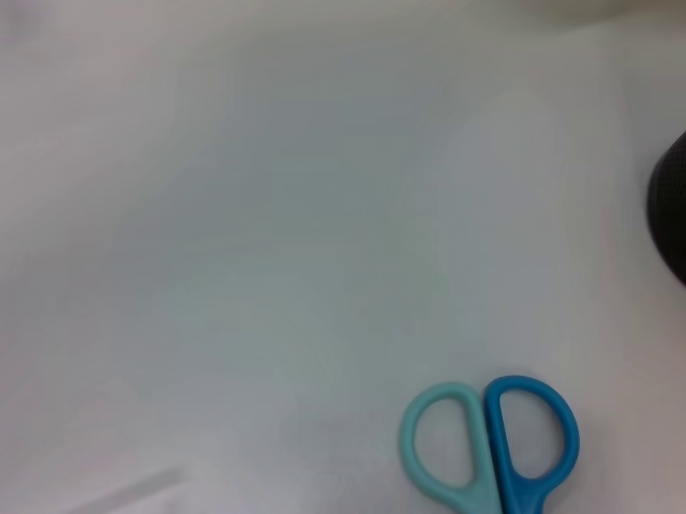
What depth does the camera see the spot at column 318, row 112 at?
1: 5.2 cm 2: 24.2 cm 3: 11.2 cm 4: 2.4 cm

2: 24.2 cm

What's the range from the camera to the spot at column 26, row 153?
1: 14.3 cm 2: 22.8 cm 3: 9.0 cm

2: 22.8 cm

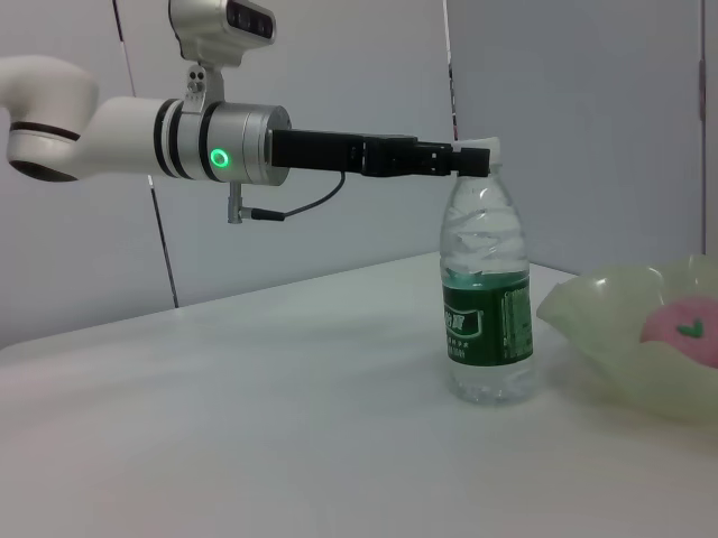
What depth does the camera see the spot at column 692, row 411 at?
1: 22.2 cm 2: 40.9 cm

2: 40.9 cm

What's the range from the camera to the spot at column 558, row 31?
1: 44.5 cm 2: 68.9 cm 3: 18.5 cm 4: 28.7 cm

2: 68.9 cm

